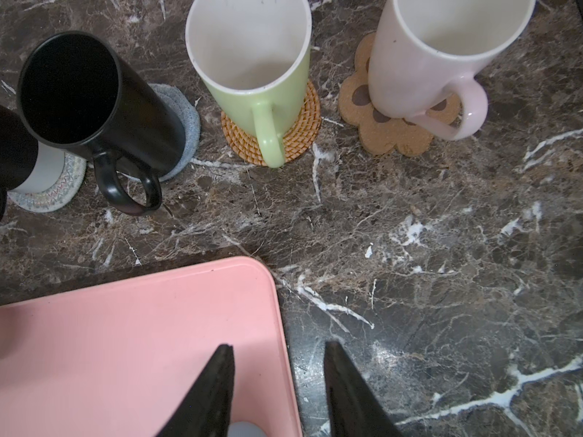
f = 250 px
For alignment with the paw coaster located at (x=384, y=132), would you move the gripper left or right?
[A] left
[B] right
-> B
Do you need to move left to be aligned with the rattan coaster located at (x=305, y=124)?
[A] No
[B] Yes
-> A
How far to the side of the end effector does the white-pink mug located at (x=421, y=56) lie?
[A] right 3.4 inches
[B] left 3.4 inches
-> A
Does aligning the hand with the blue-grey coaster located at (x=187, y=120) involve moving right?
[A] No
[B] Yes
-> A
How far forward, along the gripper's axis, is the blue-grey coaster located at (x=187, y=120) from the tips of the jaws?
[A] 8.6 inches
[B] 5.1 inches
-> A
How far do you have to raise or lower the gripper, in its own frame, to point straight at the white-pink mug located at (x=421, y=56)?
[A] up 4.0 inches
[B] down 4.0 inches
-> A
